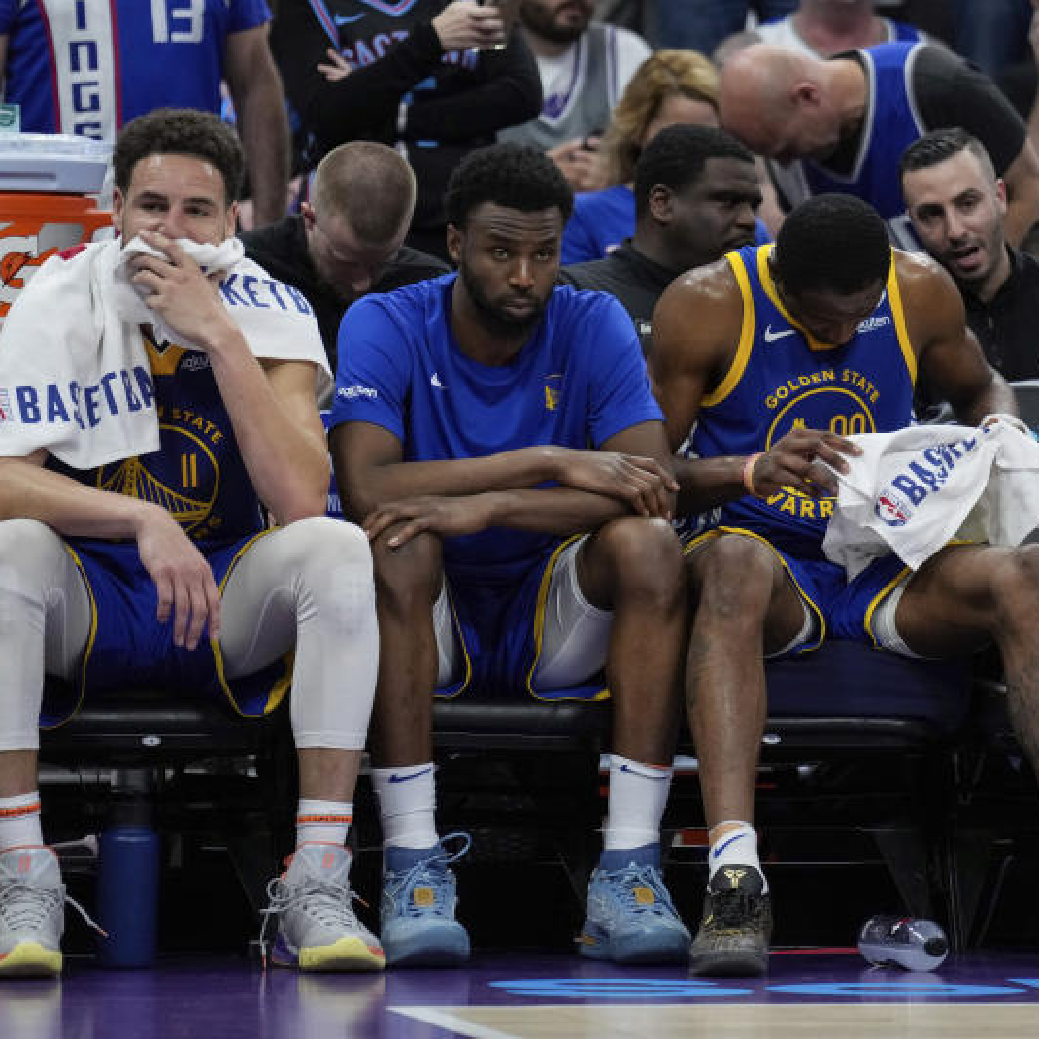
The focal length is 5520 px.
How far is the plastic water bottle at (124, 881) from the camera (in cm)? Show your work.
Endpoints: (132, 796), (125, 968)
Physical size ≈ 33.0 cm
Size in the image = sqrt((132 - 125)^2 + (968 - 796)^2) = 172 px
Depth = focal length * physical size / size in the image = 5520 * 33.0 / 172 = 1059.1 cm
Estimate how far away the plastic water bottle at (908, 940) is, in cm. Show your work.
Endpoints: (857, 939), (948, 950)
Physical size ≈ 17.7 cm
Size in the image = sqrt((948 - 857)^2 + (950 - 939)^2) = 92 px
Depth = focal length * physical size / size in the image = 5520 * 17.7 / 92 = 1062.0 cm
